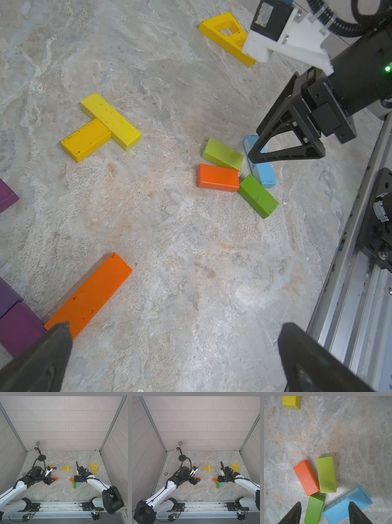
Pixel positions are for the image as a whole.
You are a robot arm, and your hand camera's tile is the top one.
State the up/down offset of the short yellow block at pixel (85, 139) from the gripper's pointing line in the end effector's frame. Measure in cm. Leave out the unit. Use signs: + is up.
+3.3
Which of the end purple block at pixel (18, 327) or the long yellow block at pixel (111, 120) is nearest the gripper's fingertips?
end purple block
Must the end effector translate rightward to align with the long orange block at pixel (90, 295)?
No
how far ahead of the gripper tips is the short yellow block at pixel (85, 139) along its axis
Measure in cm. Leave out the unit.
22.1
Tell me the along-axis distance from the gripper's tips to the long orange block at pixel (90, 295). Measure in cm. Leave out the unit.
9.3
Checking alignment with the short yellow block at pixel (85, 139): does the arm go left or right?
left
